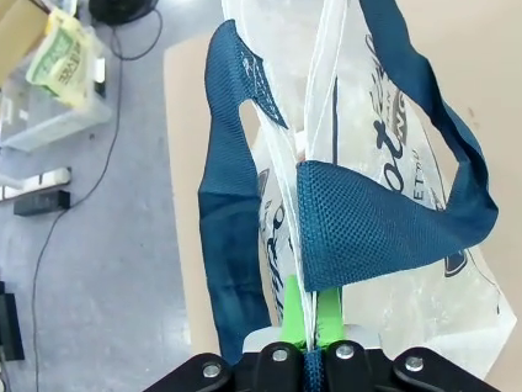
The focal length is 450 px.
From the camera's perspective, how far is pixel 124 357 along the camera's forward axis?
1.468 metres

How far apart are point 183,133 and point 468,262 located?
325 millimetres

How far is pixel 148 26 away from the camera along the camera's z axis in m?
1.707

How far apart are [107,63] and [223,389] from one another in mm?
1859

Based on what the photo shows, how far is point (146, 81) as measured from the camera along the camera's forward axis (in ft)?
5.420

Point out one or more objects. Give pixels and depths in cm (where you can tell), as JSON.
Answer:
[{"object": "navy strap handle", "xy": [365, 232], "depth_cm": 12.8}, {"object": "bag", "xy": [403, 183]}]

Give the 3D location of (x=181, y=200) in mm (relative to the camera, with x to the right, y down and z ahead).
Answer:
(-85, 5, 474)

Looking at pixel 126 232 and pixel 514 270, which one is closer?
pixel 514 270

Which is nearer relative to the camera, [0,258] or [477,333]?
[477,333]

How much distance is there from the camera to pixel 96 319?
1541 millimetres

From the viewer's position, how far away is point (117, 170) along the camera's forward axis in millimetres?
1621

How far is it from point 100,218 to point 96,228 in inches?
1.58

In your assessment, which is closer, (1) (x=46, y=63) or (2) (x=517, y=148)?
(2) (x=517, y=148)

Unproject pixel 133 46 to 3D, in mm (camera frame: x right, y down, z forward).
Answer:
(-528, -607, 1712)

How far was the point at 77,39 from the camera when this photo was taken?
149.2cm

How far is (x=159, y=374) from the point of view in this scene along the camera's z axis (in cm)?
141.0

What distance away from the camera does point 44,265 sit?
168.2 centimetres

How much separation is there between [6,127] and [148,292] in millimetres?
984
